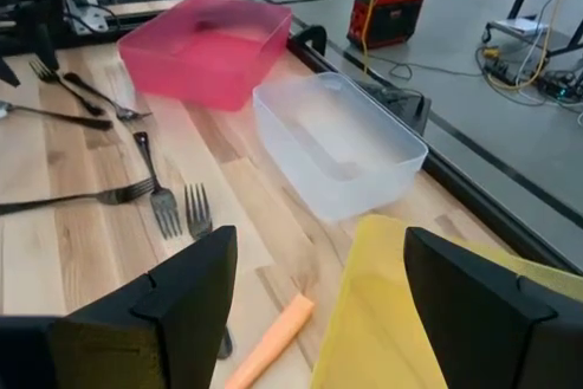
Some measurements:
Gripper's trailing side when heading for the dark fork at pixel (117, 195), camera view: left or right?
right
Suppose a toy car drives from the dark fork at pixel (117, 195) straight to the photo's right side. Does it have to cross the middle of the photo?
yes
